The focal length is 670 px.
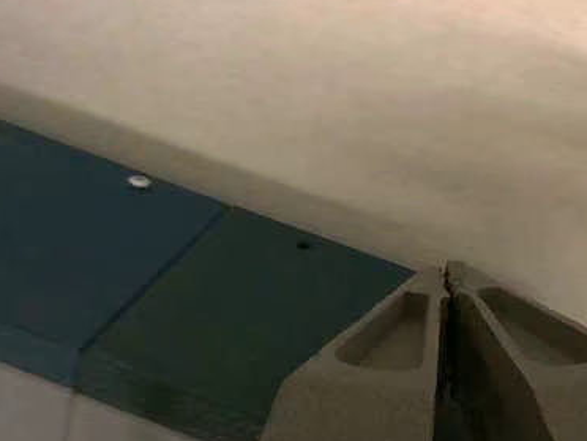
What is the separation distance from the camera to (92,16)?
201 mm

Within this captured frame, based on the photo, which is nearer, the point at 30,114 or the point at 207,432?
the point at 207,432

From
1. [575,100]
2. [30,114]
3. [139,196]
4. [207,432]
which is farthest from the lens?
[30,114]

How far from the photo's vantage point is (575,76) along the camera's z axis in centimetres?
16.4

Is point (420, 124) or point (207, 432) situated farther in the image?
point (420, 124)

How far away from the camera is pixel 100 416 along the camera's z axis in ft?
0.45

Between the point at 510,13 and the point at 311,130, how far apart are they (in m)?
0.06

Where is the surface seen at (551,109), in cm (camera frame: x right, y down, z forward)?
(6.9, -2.9, 16.9)

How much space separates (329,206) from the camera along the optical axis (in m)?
0.20

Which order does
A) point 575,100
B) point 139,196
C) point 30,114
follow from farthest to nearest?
1. point 30,114
2. point 139,196
3. point 575,100

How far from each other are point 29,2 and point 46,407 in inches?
4.81

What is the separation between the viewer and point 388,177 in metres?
0.19

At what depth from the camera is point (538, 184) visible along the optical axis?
178 millimetres

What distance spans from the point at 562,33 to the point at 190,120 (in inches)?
4.28

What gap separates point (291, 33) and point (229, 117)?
0.103ft

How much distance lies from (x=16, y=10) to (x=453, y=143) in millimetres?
134

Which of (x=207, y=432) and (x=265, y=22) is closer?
(x=207, y=432)

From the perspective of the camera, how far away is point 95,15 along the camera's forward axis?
200mm

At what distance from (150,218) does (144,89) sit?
4.6 centimetres

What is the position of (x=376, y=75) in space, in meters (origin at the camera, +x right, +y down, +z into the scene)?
(0.023, -0.040, 0.181)

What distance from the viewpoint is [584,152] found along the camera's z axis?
171 millimetres

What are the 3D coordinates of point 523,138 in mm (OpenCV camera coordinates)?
(62, -22, 175)

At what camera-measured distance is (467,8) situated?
0.546 feet
